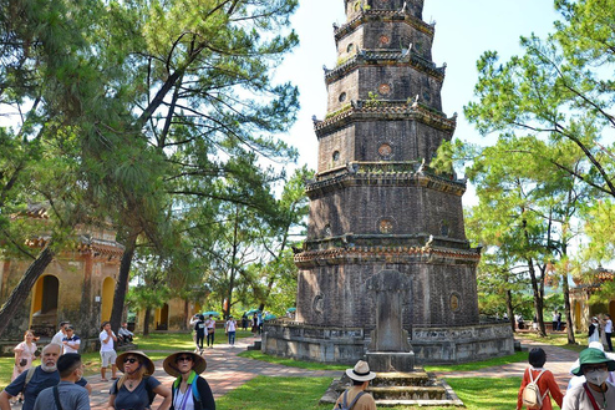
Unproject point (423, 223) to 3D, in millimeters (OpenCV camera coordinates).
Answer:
(4971, 800, 18286)

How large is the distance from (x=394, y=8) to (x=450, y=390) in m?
18.6

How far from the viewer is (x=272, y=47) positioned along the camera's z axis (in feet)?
56.6

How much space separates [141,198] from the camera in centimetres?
1046

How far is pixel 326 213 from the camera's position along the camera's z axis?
1986 cm

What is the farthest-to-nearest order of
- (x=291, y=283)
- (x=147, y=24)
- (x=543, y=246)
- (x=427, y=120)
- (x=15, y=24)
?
(x=291, y=283) > (x=543, y=246) > (x=427, y=120) > (x=147, y=24) > (x=15, y=24)

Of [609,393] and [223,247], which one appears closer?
[609,393]

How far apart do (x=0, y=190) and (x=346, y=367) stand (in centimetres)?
1250

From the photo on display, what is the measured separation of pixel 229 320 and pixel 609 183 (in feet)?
59.3

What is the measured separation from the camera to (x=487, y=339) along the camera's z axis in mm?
16560

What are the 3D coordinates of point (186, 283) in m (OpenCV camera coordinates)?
(-4.11, 2.75, 15.79)

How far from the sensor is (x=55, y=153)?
39.8 ft

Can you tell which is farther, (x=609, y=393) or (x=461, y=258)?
(x=461, y=258)

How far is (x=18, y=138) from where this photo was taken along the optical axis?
13.4 m

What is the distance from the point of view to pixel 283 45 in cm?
1734

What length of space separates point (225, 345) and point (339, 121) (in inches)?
515

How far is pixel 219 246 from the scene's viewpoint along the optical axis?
32.7m

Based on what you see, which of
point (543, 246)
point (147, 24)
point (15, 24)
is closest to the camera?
point (15, 24)

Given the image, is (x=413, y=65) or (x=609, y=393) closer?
(x=609, y=393)

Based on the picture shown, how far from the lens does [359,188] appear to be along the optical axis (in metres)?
19.1

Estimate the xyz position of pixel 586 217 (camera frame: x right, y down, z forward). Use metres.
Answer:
(7.90, 0.34, 11.67)

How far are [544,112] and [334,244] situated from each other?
9310 mm

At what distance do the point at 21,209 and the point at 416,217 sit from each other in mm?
14042
